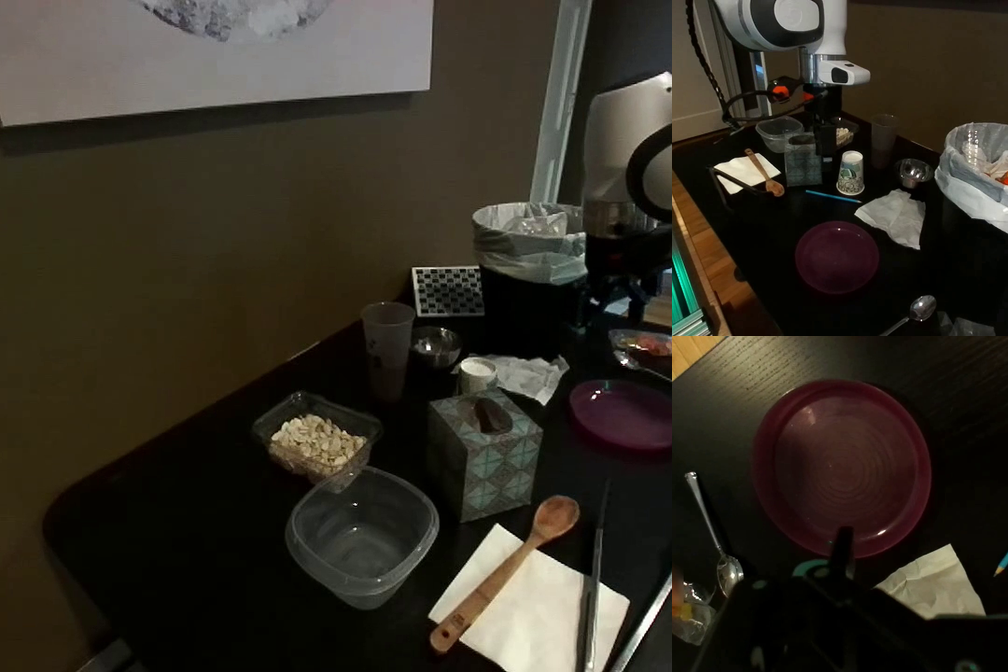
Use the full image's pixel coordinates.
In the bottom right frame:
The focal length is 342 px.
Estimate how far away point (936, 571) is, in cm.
36.3
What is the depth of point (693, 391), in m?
0.37
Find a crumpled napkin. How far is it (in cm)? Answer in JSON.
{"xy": [938, 583], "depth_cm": 38.2}
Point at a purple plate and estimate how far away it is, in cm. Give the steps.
Pixel: (842, 467)
Edge pixels: (752, 463), (931, 473)
Size in the image = sqrt((931 - 752)^2 + (473 - 463)^2) = 179 px
Actual size ≈ 18.7 cm
Distance = focal length * actual size / size in the image = 342 * 18.7 / 179 = 35.7 cm
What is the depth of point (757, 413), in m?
0.36
